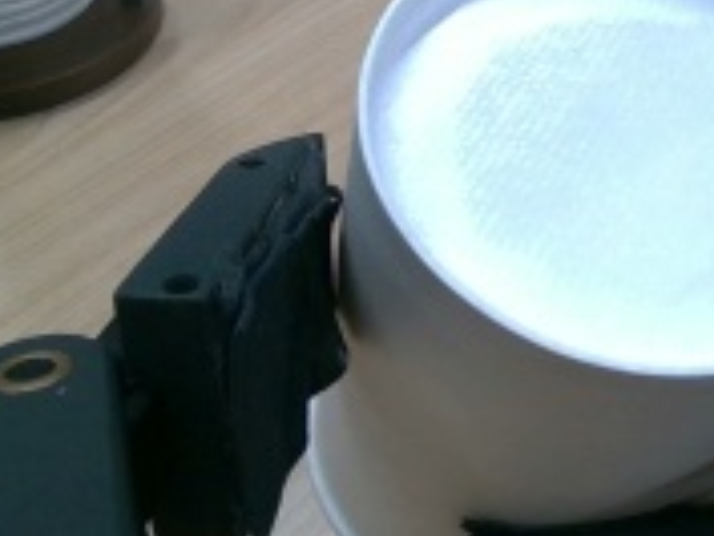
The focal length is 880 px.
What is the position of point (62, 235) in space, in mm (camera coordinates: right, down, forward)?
(-81, -10, 261)

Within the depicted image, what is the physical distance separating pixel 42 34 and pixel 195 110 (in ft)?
0.185

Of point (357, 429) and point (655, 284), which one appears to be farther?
point (357, 429)

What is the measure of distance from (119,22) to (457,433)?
0.256m

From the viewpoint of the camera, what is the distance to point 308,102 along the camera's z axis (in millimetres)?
296

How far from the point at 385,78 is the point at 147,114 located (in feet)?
0.716

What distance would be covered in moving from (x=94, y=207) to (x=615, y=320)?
216mm

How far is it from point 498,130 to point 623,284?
20 millimetres

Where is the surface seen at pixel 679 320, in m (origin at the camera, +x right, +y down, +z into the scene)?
(0.029, 0.005, 0.076)

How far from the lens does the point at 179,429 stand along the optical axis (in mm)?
78

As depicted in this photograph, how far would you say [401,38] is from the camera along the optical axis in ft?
0.294

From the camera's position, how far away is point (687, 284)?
0.078 meters

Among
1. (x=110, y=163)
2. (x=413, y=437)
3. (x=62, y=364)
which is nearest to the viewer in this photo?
(x=62, y=364)

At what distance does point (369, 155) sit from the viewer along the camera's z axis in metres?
0.082

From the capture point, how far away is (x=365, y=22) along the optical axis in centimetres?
32.5

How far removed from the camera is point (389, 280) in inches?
3.27

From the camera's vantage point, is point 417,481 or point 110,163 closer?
point 417,481

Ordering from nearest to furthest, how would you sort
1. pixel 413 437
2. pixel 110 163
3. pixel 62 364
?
1. pixel 62 364
2. pixel 413 437
3. pixel 110 163

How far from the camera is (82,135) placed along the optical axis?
0.943 ft

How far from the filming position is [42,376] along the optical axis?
2.94 inches

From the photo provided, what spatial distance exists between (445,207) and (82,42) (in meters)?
0.246

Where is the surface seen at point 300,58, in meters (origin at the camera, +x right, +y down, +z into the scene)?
(-0.019, -0.075, 0.311)

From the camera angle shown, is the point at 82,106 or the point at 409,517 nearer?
the point at 409,517
